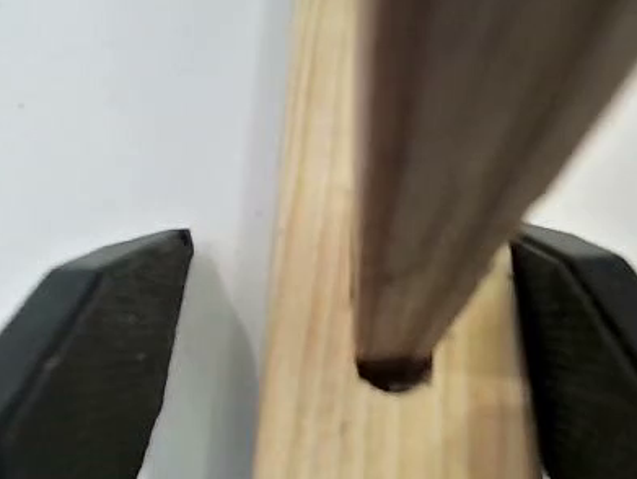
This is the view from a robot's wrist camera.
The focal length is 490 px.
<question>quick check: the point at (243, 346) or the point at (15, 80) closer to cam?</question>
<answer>the point at (243, 346)</answer>
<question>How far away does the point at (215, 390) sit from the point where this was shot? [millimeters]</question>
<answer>approximately 96 mm</answer>
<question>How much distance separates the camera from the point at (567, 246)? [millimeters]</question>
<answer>approximately 78 mm</answer>
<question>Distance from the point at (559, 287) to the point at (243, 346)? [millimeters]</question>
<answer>approximately 59 mm</answer>
